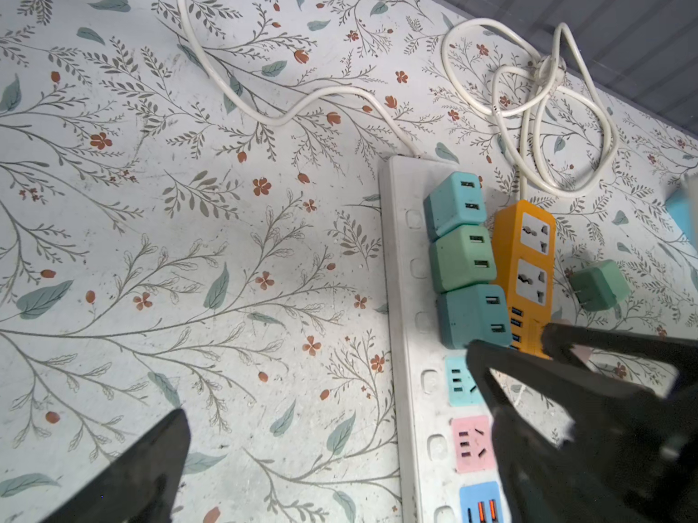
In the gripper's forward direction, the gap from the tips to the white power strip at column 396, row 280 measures 156 millimetres.
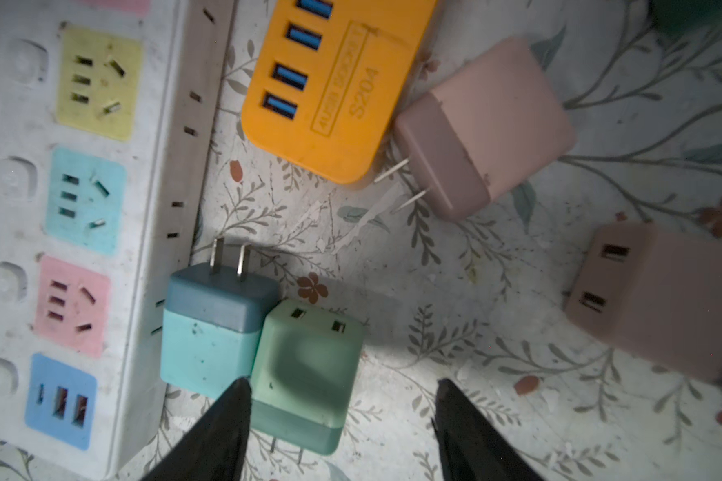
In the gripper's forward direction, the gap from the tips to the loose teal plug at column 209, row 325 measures 20 millimetres.
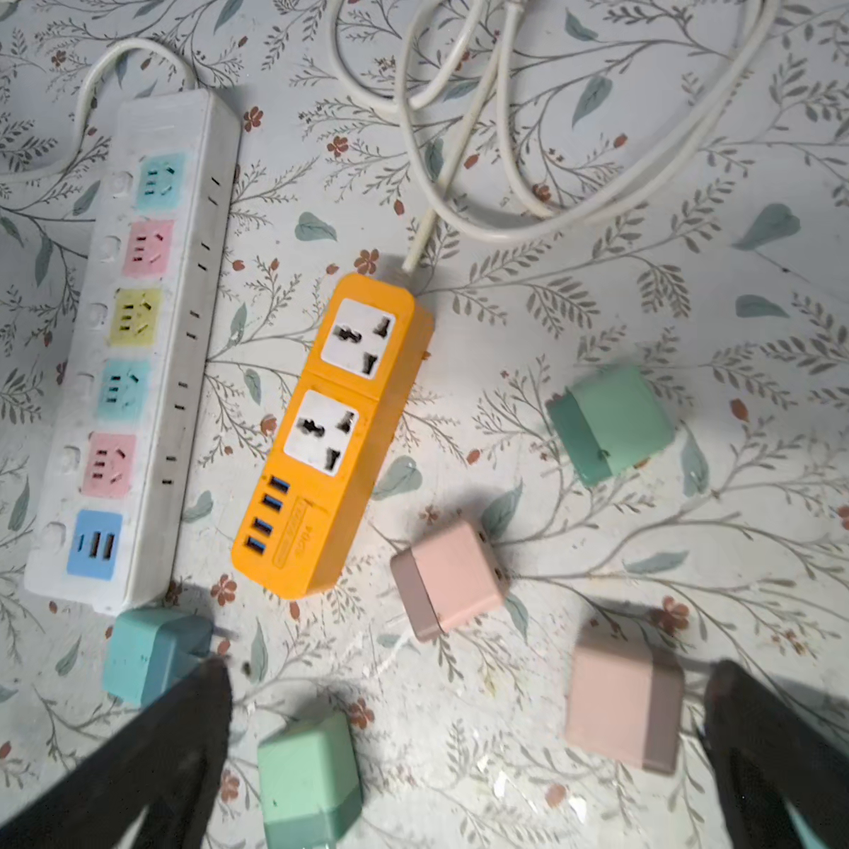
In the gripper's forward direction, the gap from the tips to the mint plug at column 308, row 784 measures 66 millimetres.
